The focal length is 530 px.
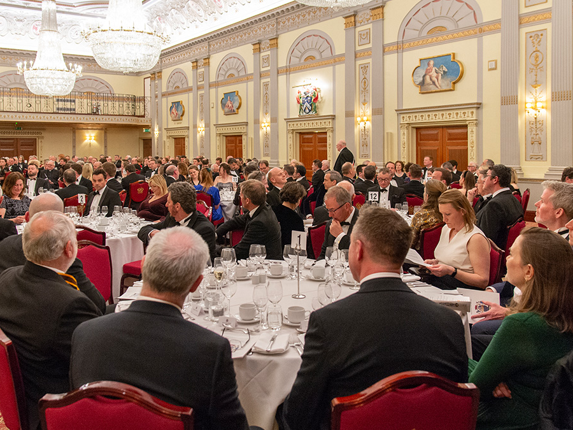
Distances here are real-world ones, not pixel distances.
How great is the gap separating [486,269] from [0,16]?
2396 centimetres

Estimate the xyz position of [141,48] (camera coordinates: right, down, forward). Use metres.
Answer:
(-2.84, -3.27, 10.24)

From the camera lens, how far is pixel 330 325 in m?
1.78

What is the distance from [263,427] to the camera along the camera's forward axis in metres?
2.28

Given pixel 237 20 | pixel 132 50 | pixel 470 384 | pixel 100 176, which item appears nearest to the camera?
pixel 470 384

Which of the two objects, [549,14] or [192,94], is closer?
[549,14]

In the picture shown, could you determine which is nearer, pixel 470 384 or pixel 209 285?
pixel 470 384

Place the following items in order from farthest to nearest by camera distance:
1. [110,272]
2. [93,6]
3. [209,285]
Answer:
[93,6] → [110,272] → [209,285]

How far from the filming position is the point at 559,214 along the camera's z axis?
3.72 m

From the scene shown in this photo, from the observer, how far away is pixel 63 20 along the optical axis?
2249cm

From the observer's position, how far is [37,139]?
23062 millimetres

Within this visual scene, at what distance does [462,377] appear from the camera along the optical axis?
6.17ft

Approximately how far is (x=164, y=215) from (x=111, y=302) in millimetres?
2408

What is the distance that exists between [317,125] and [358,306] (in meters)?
13.7

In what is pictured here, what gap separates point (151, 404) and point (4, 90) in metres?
23.9

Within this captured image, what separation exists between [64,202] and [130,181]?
7.27 feet

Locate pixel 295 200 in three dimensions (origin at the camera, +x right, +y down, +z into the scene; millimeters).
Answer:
(83, -139, 5279)

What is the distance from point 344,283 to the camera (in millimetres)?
3402

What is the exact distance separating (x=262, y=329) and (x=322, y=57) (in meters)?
13.3

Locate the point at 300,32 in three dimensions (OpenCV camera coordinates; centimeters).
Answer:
(41, -531, 1544)

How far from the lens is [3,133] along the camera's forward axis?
73.6 ft

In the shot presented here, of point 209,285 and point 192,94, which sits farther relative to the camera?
point 192,94

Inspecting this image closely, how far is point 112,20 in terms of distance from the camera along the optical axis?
384 inches
